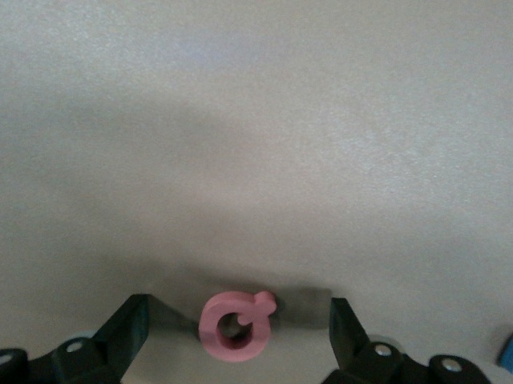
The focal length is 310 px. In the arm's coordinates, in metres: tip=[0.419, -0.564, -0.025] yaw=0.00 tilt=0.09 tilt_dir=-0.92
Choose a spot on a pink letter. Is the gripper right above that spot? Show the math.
Pink letter: pixel (237, 326)
Going straight down, the gripper lands at: (239, 312)
Gap right in the image ≈ 0.000 m
Gap up in the image ≈ 0.001 m
Image right, in the arm's axes = (cos(yaw), sin(yaw)) = (cos(0.00), sin(0.00)) = (1.000, 0.000)
Image up, in the arm's axes = (-sin(yaw), cos(yaw)) = (0.000, 1.000)
Move = gap right × image right + gap up × image up = 0.000 × (1.000, 0.000) + 0.001 × (0.000, 1.000) = (0.000, 0.001) m
Target = tip + move = (0.419, -0.564) + (0.000, 0.001) = (0.419, -0.563) m
Distance to move = √(0.000² + 0.001²) = 0.001 m
Lined up (within 0.02 m)? 0.001 < 0.02, so yes
